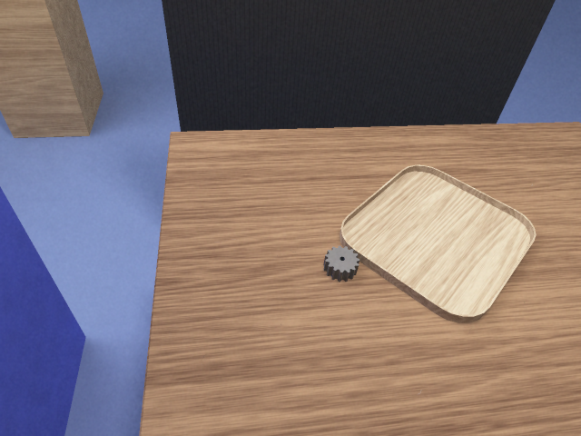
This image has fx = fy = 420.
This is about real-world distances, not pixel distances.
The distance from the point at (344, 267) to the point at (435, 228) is 6.1 in.
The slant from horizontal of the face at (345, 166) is 0°.
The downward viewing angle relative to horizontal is 46°.
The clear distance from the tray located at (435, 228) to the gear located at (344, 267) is 0.2 in.
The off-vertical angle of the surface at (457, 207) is 90°.
